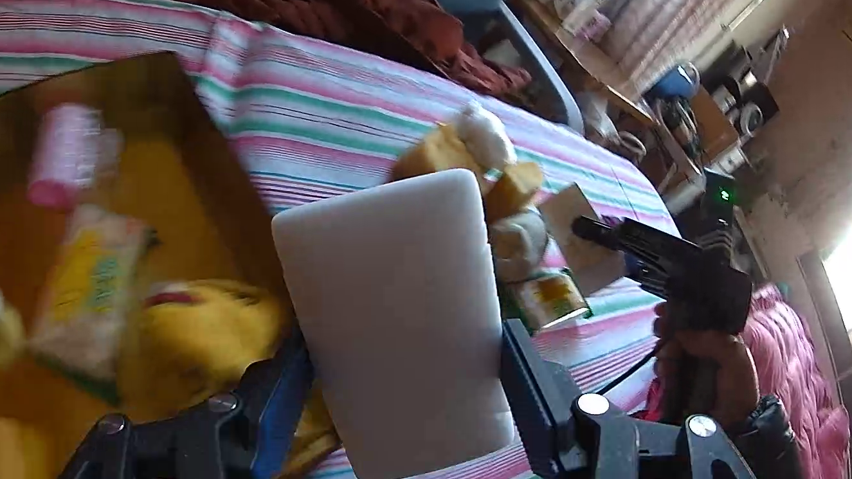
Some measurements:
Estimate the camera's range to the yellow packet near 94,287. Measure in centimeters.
16.1 cm.
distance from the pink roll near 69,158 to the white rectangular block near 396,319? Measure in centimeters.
23.1 cm.
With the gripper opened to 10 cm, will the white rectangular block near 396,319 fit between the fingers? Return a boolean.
True
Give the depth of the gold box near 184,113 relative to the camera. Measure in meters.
0.245 m.
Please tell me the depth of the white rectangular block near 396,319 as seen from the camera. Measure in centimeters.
10.3 cm.
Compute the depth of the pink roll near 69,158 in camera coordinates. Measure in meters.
0.179 m.
